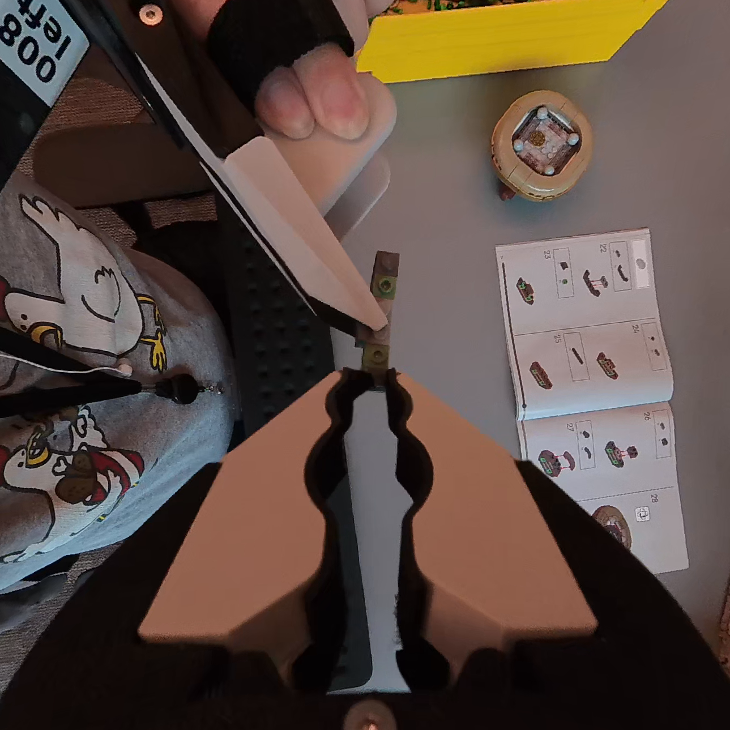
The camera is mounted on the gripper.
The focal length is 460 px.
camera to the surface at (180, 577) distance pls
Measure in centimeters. 6.9 cm
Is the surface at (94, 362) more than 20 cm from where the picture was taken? yes
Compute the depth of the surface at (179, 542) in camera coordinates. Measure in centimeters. 7.5 cm
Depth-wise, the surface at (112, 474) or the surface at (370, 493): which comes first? the surface at (112, 474)
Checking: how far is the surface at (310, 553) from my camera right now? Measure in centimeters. 7.2 cm
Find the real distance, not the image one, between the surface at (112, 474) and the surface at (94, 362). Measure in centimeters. 9.4 cm
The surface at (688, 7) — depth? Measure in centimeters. 54.7 cm
